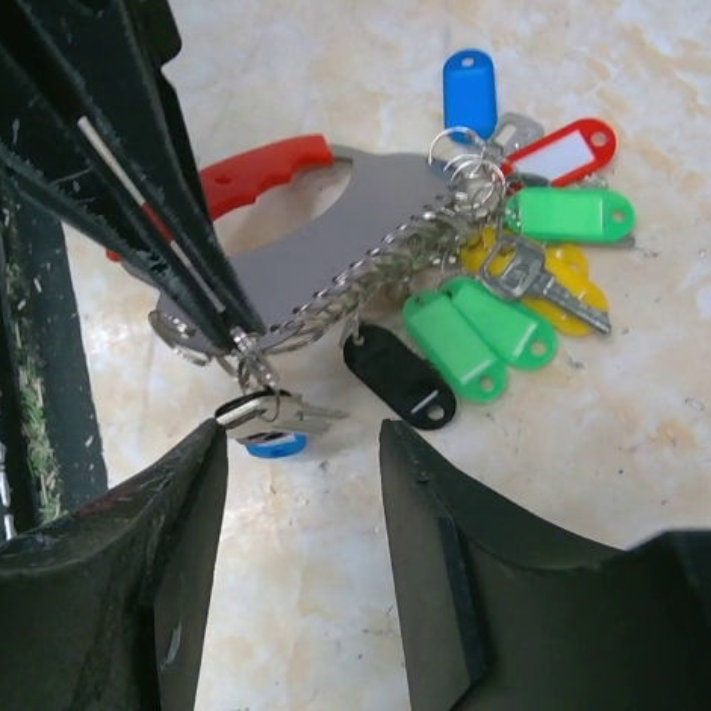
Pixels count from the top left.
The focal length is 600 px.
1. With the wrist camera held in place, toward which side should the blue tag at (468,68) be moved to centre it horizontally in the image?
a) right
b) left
b
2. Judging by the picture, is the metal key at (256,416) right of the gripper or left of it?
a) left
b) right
a
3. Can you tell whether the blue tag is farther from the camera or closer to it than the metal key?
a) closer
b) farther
b
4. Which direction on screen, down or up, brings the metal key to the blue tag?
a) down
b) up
b
